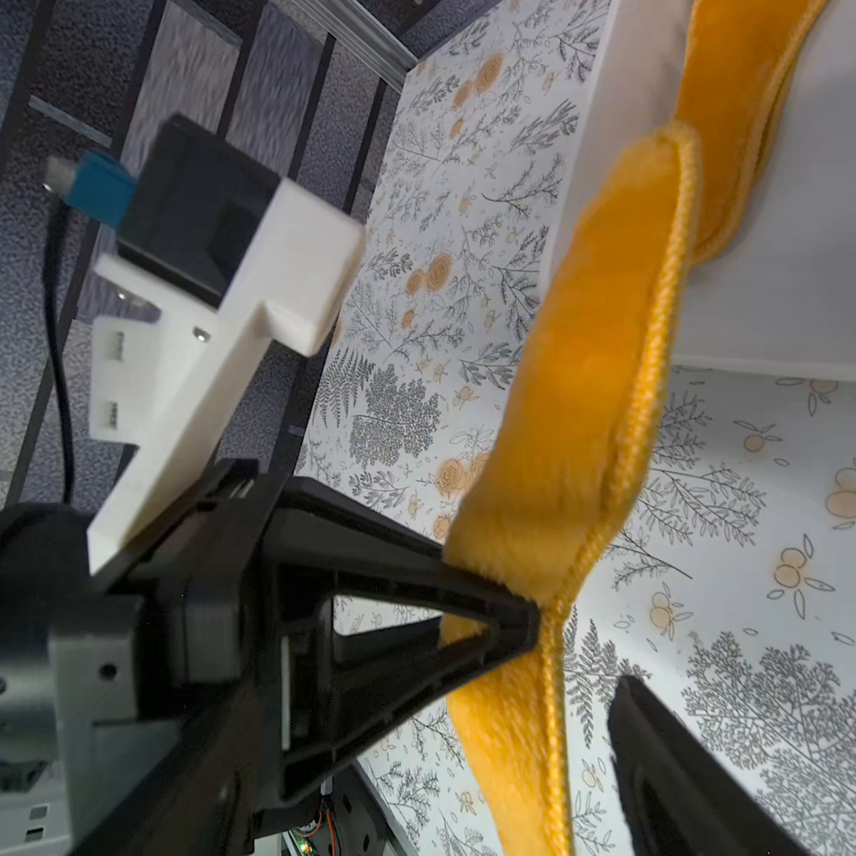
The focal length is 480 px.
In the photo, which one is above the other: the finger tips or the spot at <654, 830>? The finger tips.
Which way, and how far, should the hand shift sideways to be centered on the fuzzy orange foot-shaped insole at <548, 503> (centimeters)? 3.1 centimetres to the right.
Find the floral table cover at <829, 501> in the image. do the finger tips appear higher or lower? Lower.
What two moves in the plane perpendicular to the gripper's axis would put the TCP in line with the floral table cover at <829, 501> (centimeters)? 17.0 centimetres to the right, then 2.8 centimetres down.
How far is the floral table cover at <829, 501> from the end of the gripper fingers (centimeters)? 20.4 centimetres.
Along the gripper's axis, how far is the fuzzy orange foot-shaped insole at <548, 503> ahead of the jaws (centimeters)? 4.4 centimetres.
